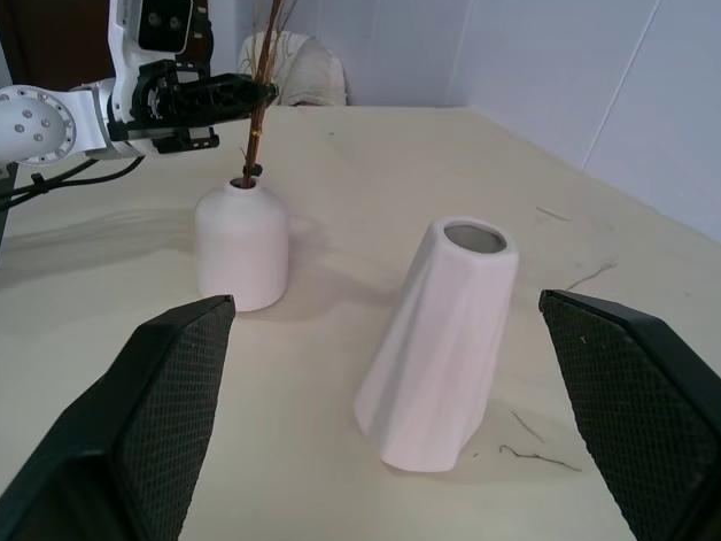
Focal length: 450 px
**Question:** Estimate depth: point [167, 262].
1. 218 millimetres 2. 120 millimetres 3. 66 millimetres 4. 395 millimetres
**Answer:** 4.

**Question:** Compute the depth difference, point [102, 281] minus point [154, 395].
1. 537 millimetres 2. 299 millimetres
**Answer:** 2.

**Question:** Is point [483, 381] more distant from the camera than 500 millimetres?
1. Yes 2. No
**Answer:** 2.

